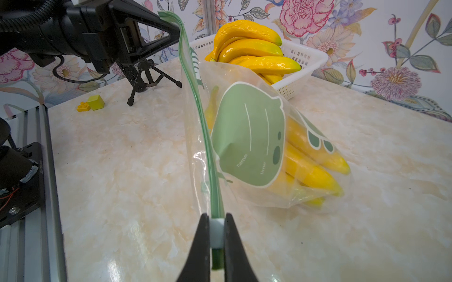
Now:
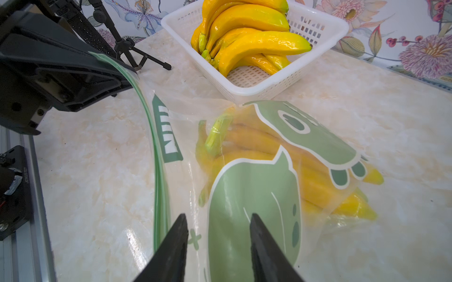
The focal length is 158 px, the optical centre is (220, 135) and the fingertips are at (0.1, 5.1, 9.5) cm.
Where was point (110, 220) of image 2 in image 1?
[123, 206]
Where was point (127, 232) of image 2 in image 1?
[139, 216]
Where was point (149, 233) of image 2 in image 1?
[161, 217]
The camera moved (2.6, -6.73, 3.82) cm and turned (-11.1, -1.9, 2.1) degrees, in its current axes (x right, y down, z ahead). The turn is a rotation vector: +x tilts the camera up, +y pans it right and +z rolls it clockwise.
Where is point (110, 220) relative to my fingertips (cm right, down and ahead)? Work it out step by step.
Match in image 1: (123, 206)
Lens distortion: small
With the camera's turn undone = (123, 206) rotated by (11.1, 1.9, -2.1) degrees = (138, 174)
Shift in y = 174 - 220 = -46 px
Pixels from centre = 174 - 135 = 39 px
Depth = (focal length · move down - pixels from centre · move ahead) / shift = (158 · (-6.73) - 39 · 3.82) / (-46) = (-1063.34 - 148.98) / (-46) = -1212.32 / (-46) = 26.4 cm
Right of the camera ≈ -18.5 cm
Down from the camera ≈ 13.5 cm
From the fingertips = (right, down, depth) - fingertips = (-18.5, 13.5, 26.4) - (0.1, 5.1, 9.5) = (-18.6, 8.4, 16.9) cm
If I closed now, would that point be between the fingertips? no
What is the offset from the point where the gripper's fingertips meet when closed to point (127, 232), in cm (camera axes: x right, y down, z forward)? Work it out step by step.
Match in image 1: (139, 216)
Lens distortion: small
With the camera's turn undone = (139, 216) rotated by (11.1, 1.9, -2.1) degrees = (153, 182)
Shift in y = 182 - 232 = -50 px
Pixels from centre = 182 - 135 = 47 px
Depth = (focal length · move down - pixels from centre · move ahead) / shift = (158 · (-6.73) - 47 · 3.82) / (-50) = (-1063.34 - 179.54) / (-50) = -1242.88 / (-50) = 24.9 cm
Right of the camera ≈ -14.8 cm
Down from the camera ≈ 14.4 cm
From the fingertips = (right, down, depth) - fingertips = (-14.8, 14.4, 24.9) - (0.1, 5.1, 9.5) = (-14.9, 9.3, 15.4) cm
If I closed now, would that point be between the fingertips? no
